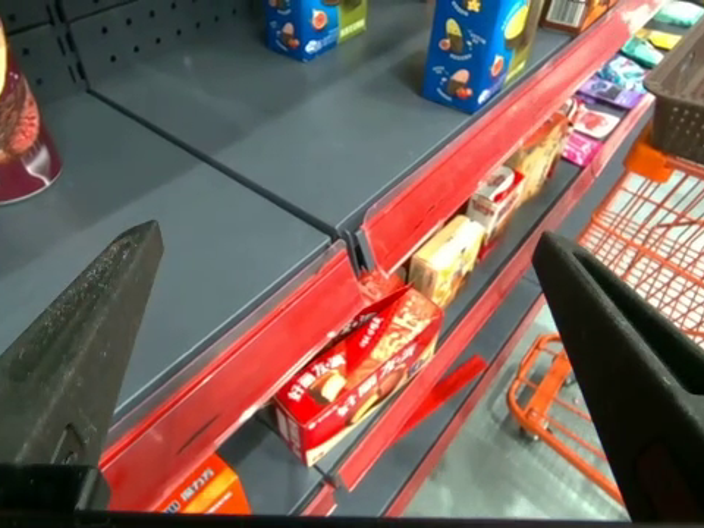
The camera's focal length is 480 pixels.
> Measure pixel (563, 295) to pixel (247, 401), straight line. Measure in mm. Roughly is fine.
180 mm
> depth of pixel (511, 348)
Measure in mm. Roughly is fine.
1122 mm
> How far is pixel (288, 298) from me, looking through this camera? Measure in mm. Roughly is fine.
264 mm
> Please identify which of pixel (2, 159) and pixel (408, 348) is nearest the camera.
pixel (2, 159)
